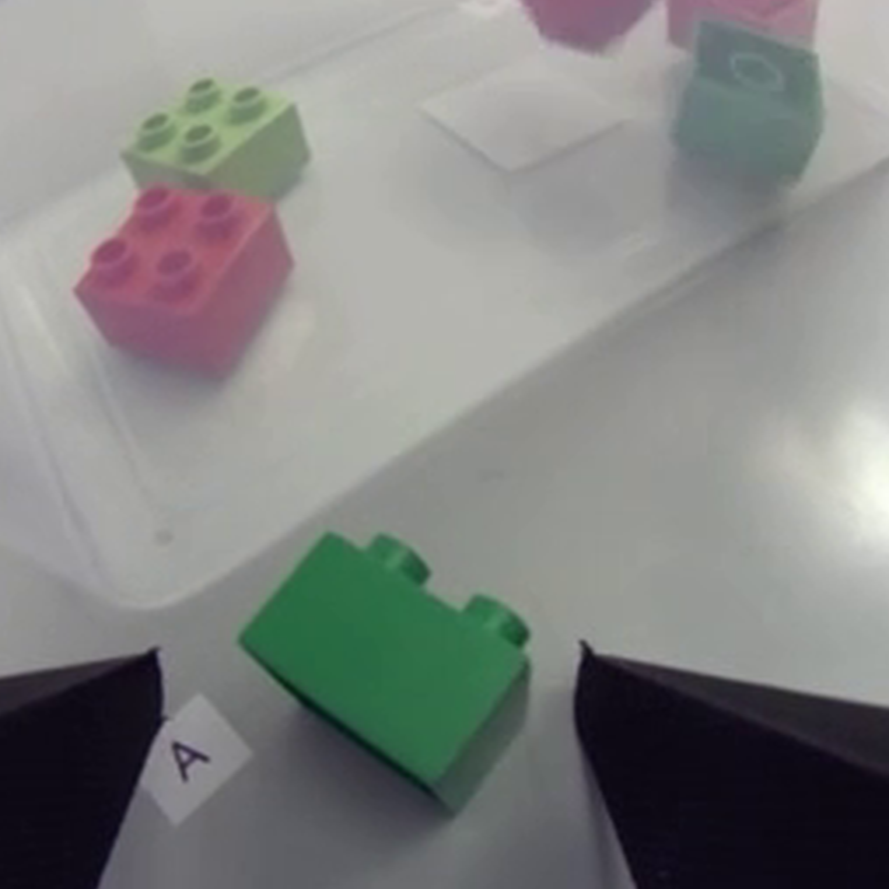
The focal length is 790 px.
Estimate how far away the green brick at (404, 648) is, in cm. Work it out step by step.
Physical size ~ 1.9 cm
Endpoints: (344, 730), (444, 595)
Size in the image = sqrt((444 - 344)**2 + (730 - 595)**2) = 168 px
Depth = focal length * physical size / size in the image = 790 * 1.9 / 168 = 8.9 cm
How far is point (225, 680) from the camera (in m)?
0.13
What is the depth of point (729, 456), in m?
0.13
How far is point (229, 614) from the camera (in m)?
0.13
